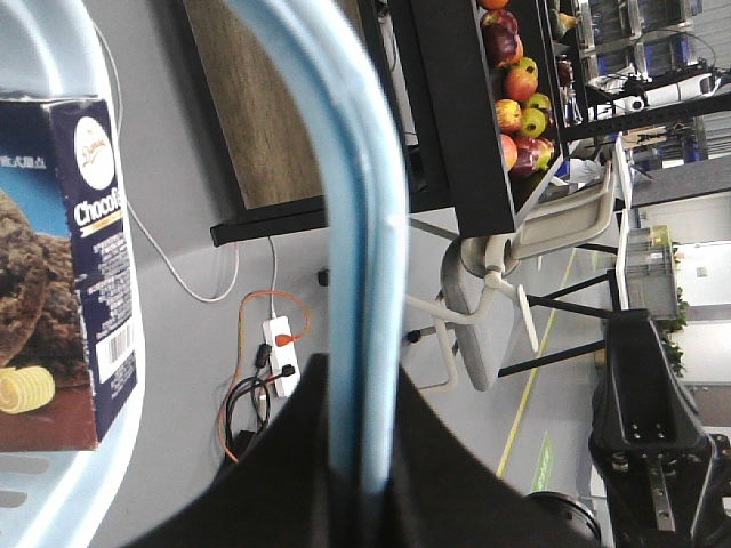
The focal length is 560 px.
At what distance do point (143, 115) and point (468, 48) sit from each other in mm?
731

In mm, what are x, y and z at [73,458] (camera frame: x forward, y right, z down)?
(212, -104, 78)

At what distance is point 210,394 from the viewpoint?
1.386 meters

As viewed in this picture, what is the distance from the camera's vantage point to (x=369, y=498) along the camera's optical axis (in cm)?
8.6

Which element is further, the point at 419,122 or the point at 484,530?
the point at 419,122

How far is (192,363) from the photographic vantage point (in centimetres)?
134.6

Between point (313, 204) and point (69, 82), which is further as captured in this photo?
point (313, 204)

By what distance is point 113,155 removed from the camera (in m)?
0.207

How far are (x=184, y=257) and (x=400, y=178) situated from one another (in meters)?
1.334

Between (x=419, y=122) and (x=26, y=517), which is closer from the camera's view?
(x=26, y=517)

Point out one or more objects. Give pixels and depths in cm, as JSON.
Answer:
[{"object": "handle", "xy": [368, 252], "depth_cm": 7.9}]

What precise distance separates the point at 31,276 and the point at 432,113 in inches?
37.25

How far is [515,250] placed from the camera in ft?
5.206

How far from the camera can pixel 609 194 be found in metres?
1.593

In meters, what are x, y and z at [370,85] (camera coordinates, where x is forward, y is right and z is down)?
(0.077, 0.003, -0.023)

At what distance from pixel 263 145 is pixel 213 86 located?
0.605 feet

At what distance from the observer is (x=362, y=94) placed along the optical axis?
0.251 feet

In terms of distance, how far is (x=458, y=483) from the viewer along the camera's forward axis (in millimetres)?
71
